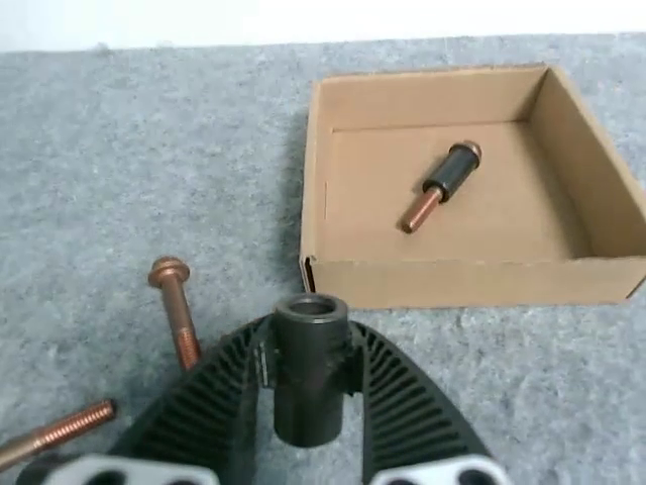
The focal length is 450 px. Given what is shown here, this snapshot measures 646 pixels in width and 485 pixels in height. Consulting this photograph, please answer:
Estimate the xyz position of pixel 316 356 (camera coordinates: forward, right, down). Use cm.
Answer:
(11.0, -0.5, 2.7)

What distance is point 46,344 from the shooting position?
222 millimetres

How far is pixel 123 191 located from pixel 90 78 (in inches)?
6.83

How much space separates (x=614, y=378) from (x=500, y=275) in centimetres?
6.3

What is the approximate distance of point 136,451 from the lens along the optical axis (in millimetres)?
73

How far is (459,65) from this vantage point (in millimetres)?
376

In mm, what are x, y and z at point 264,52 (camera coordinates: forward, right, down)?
(415, -64, -173)

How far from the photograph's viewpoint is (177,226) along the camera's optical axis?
27.1 cm

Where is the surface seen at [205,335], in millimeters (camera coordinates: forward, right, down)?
(219, -62, 45)

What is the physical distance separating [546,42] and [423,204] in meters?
0.242

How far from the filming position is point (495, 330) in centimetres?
21.1

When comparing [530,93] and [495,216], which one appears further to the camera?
[530,93]

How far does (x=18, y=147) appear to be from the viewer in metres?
0.339

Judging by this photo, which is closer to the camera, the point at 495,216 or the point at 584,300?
the point at 584,300

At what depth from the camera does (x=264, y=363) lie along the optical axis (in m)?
0.109

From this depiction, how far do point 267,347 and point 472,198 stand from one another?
0.631 ft

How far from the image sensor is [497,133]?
0.309m

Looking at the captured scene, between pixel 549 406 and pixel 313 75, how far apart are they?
30.4cm

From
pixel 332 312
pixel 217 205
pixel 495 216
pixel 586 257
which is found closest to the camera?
pixel 332 312

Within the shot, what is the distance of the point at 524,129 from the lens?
1.017ft

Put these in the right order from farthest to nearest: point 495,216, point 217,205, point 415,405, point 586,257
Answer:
1. point 217,205
2. point 495,216
3. point 586,257
4. point 415,405

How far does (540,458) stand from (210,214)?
210 millimetres

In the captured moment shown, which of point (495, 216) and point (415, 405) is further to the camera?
point (495, 216)
